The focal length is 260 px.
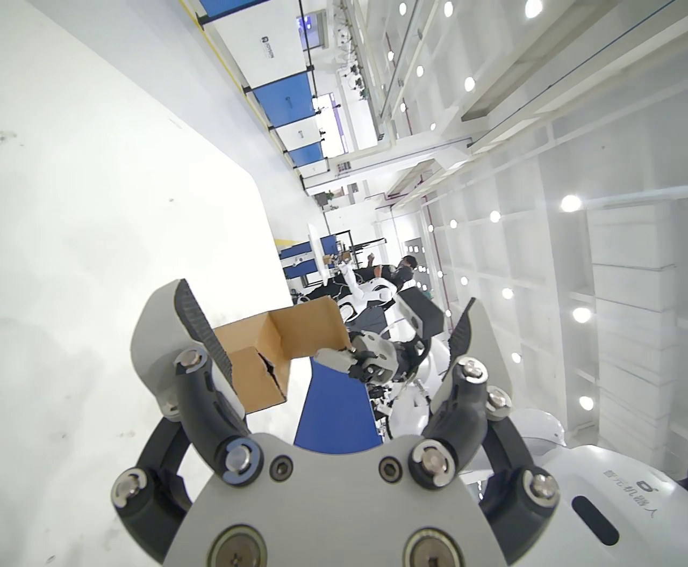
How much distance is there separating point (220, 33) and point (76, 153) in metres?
3.928

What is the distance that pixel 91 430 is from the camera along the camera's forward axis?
158 mm

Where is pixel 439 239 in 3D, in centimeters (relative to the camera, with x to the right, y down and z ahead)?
(286.2, -140.3, 697.5)

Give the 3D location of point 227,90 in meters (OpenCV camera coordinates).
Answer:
(-1.290, -2.391, 2.943)

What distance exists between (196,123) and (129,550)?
256.5cm

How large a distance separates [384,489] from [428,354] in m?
0.339

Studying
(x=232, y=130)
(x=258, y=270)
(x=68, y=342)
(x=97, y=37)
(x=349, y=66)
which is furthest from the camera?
(x=349, y=66)

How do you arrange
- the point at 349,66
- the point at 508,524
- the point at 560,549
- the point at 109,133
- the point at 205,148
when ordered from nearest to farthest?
the point at 508,524 < the point at 109,133 < the point at 560,549 < the point at 205,148 < the point at 349,66

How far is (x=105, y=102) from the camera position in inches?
9.33

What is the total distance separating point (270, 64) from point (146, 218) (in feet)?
14.413

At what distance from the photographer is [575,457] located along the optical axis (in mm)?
366

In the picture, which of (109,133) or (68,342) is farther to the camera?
(109,133)

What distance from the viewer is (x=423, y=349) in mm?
368

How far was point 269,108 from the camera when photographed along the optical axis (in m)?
4.260

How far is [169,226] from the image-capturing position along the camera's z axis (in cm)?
29.8

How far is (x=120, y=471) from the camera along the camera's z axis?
169mm

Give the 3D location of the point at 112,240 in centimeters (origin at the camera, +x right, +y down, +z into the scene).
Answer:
(-19.4, -4.4, 21.5)

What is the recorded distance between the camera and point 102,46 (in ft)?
3.641

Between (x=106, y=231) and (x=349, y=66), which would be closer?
(x=106, y=231)

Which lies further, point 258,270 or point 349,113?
point 349,113

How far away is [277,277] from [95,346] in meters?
0.515

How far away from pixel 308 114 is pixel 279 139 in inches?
41.66

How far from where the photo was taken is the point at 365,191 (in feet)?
21.756
